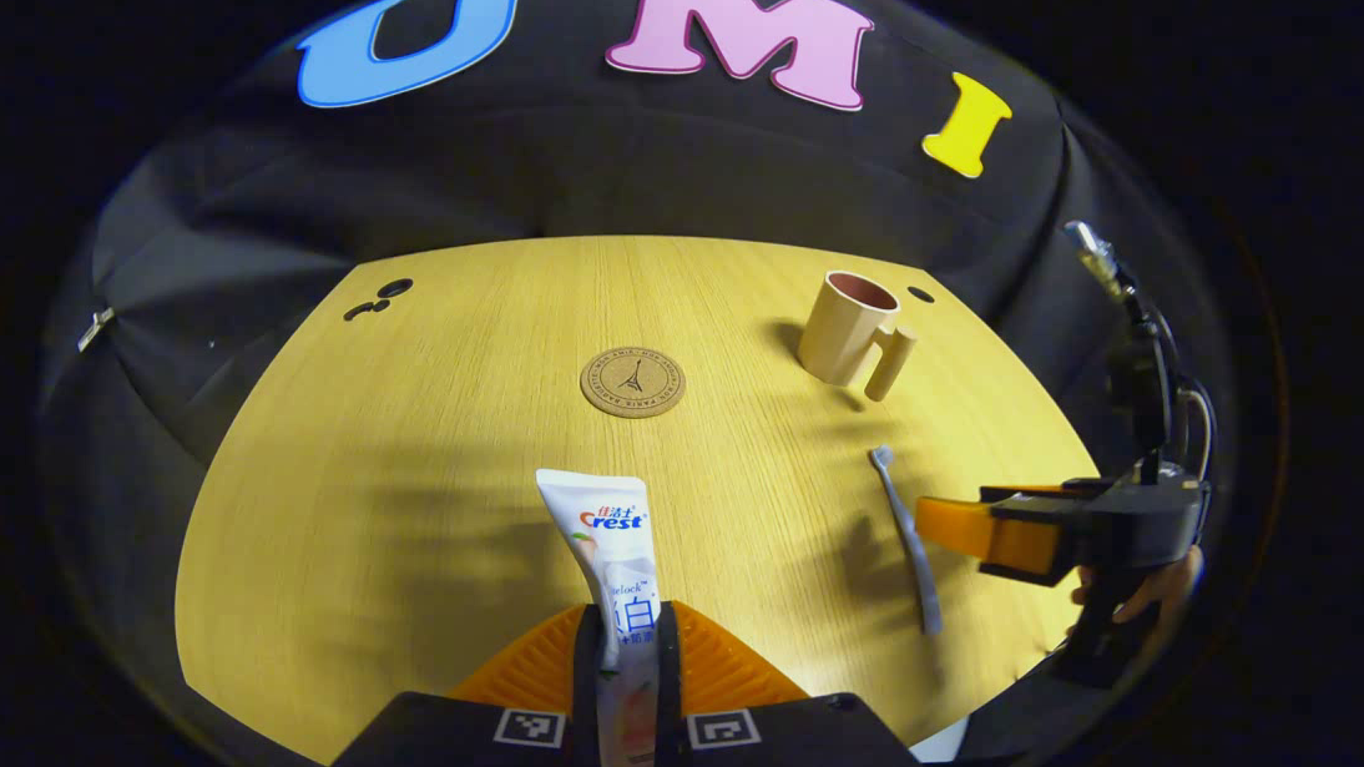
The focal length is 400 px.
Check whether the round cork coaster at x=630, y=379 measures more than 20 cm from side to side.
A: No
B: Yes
A
